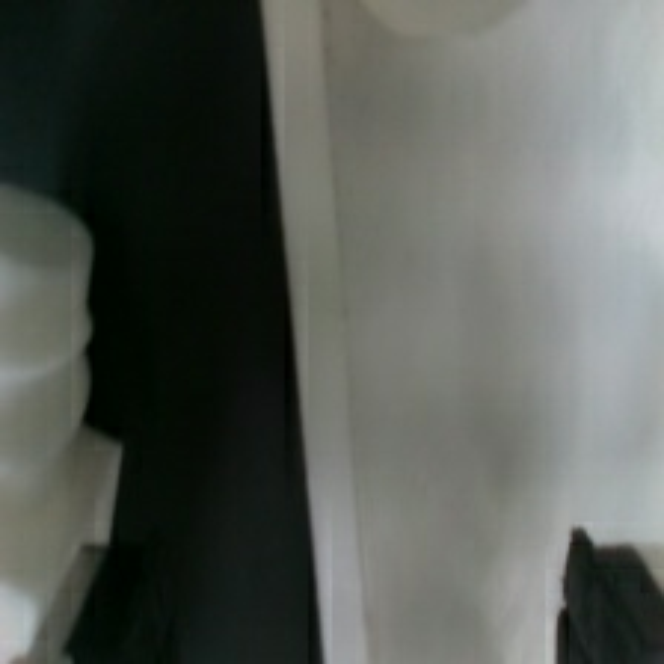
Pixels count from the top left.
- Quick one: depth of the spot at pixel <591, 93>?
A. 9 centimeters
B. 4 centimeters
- A
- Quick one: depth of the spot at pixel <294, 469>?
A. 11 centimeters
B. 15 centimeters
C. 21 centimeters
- A
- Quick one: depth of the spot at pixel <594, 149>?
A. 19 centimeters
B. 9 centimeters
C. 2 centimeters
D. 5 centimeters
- B
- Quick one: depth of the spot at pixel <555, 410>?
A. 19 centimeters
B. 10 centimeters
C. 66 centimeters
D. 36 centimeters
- B
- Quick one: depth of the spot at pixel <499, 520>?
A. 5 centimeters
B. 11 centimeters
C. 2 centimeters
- B
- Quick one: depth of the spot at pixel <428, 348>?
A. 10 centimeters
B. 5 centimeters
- A
